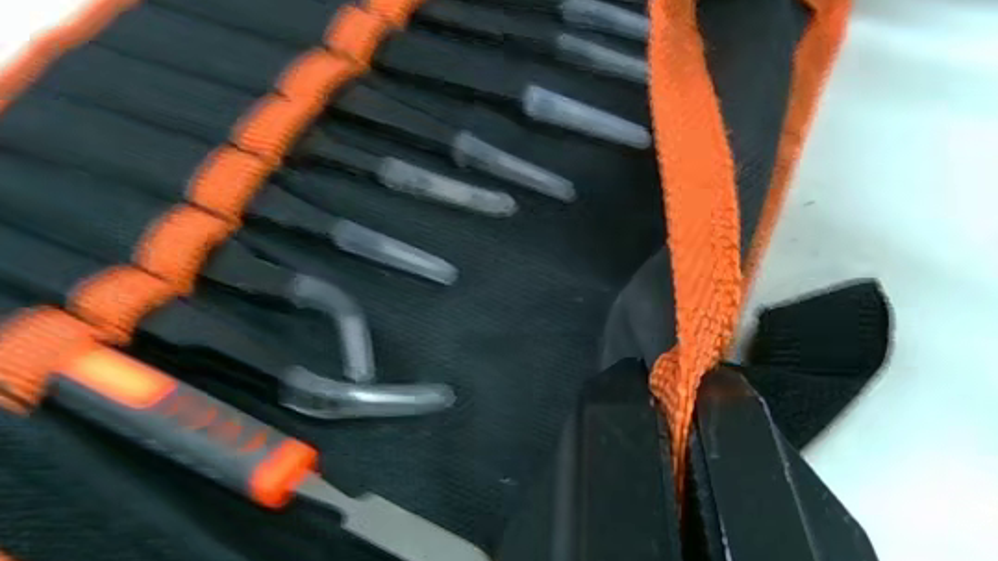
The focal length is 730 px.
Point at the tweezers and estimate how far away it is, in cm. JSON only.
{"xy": [471, 150], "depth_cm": 15.1}
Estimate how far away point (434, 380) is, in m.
0.124
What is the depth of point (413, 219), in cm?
14.3
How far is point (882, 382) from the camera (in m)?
0.127
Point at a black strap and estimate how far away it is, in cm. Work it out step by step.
Location: (815, 350)
Edge pixels: (796, 300), (855, 399)
Size in the image = sqrt((855 - 796)^2 + (399 - 300)^2) = 115 px
Actual size ≈ 1.9 cm
Distance from the camera = focal length * actual size / size in the image = 730 * 1.9 / 115 = 12.1 cm
